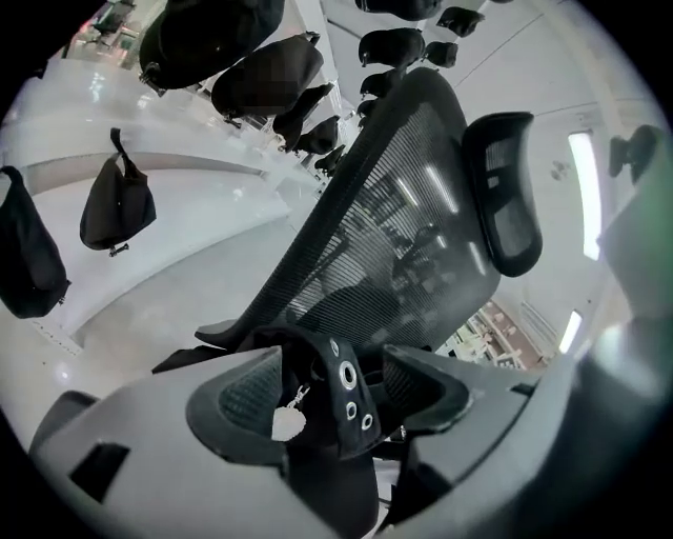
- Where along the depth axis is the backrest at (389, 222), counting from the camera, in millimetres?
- About 189 millimeters.
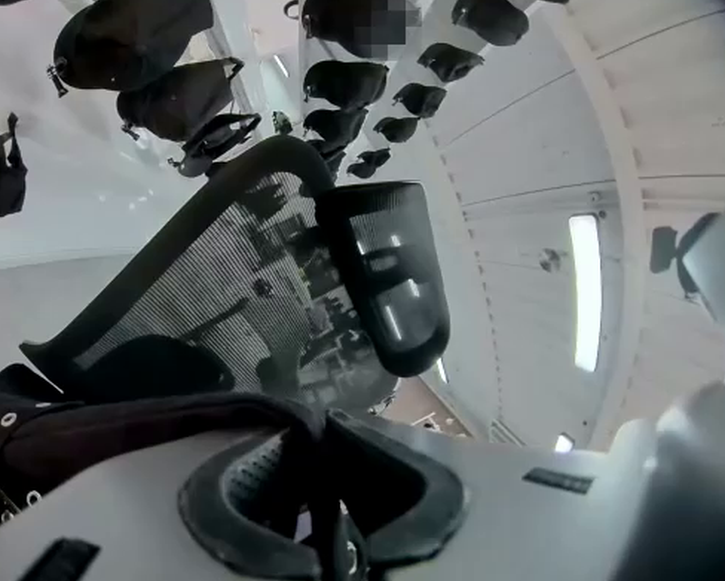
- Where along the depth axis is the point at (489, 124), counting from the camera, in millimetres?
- About 1784 millimeters.
